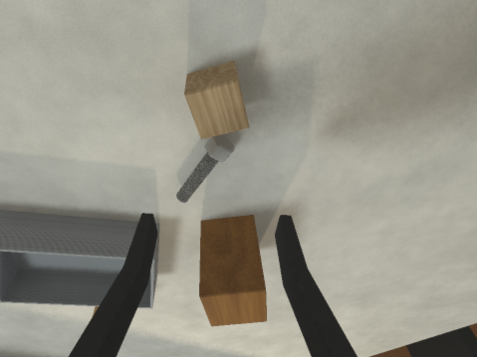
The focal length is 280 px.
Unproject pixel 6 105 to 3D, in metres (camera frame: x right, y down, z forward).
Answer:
(-0.135, -0.043, 0.154)

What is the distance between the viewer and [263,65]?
155mm

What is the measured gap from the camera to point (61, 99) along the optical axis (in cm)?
15.6

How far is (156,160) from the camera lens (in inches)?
7.46

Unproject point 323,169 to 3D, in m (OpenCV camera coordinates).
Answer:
(0.061, -0.006, 0.208)

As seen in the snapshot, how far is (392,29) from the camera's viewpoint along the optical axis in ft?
0.491

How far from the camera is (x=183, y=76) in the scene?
0.507 feet

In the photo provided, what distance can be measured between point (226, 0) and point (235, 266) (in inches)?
6.31

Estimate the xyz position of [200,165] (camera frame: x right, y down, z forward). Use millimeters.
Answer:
(-26, -8, 183)

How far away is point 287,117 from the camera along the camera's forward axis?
0.582ft

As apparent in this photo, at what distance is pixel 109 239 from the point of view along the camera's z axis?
0.210 metres

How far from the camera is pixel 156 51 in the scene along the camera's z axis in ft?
0.474

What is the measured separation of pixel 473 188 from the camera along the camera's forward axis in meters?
0.236

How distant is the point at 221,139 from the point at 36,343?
0.453 metres
